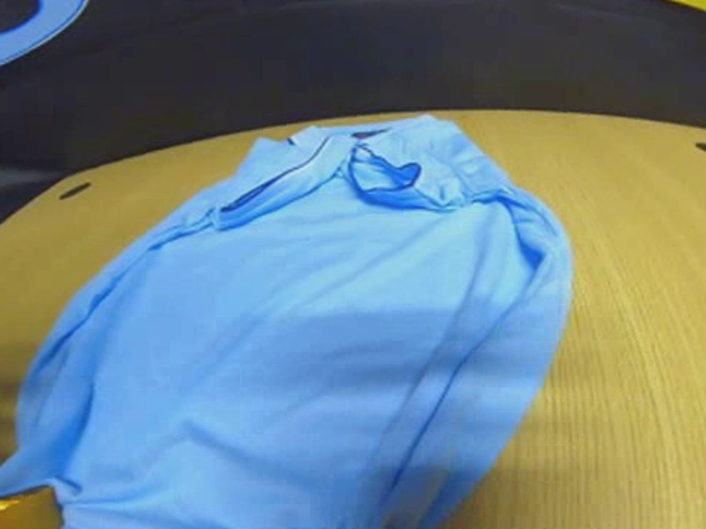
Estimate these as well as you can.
foreground pick, the spot at pixel (541, 491) vs the spot at pixel (626, 377) = spot at pixel (541, 491)
the spot at pixel (652, 341) camera range (m) = 0.19
the spot at pixel (497, 139) depth (from camera) (m) = 0.49
lens-to-spot at pixel (620, 409) distance (m) = 0.16
distant one of the spot at pixel (681, 490), the spot at pixel (611, 395) = spot at pixel (611, 395)
point-to-point distance the spot at pixel (497, 139)–the spot at pixel (652, 341) (m) = 0.37
the spot at pixel (626, 377) to the spot at pixel (541, 491) straight line (m) = 0.08
